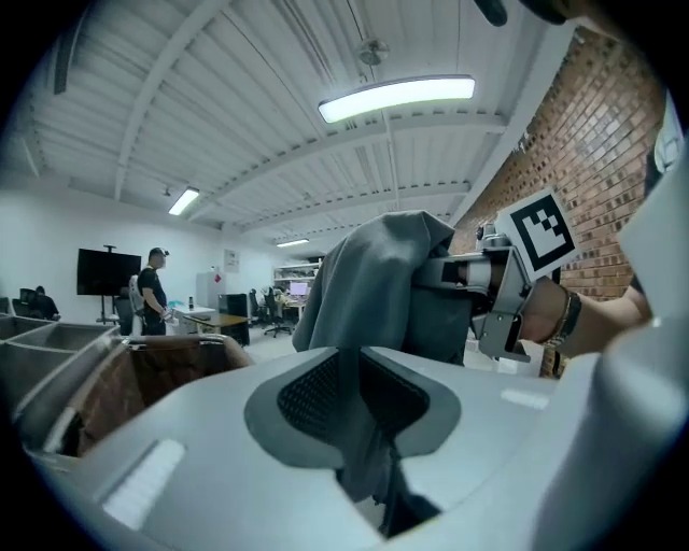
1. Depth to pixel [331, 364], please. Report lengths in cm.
8.5
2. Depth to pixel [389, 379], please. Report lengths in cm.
7.0
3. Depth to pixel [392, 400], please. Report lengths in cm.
6.8
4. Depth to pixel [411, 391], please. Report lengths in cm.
5.6
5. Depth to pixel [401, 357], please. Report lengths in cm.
7.8
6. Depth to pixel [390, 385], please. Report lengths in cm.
7.0
